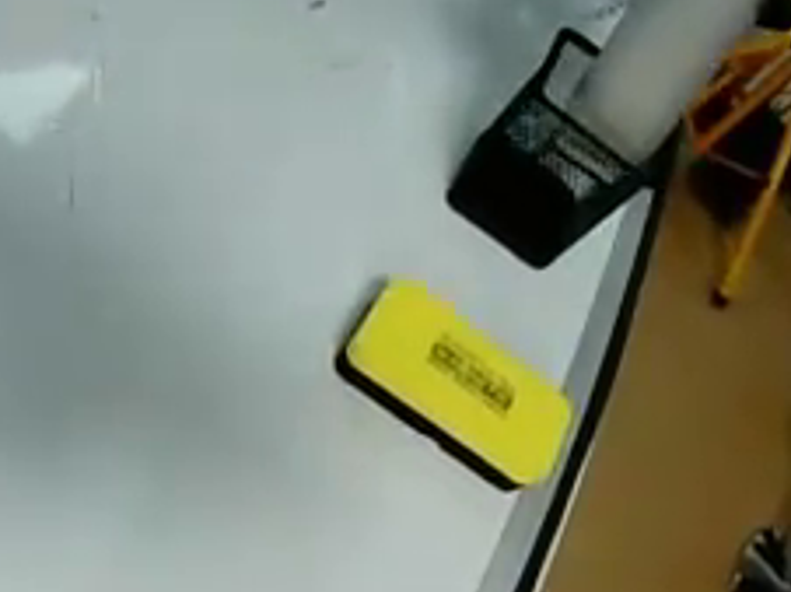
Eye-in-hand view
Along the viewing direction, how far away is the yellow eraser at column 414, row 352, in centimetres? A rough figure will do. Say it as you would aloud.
Thirty-three centimetres.
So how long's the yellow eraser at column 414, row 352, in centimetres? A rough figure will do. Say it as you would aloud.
Eleven centimetres.
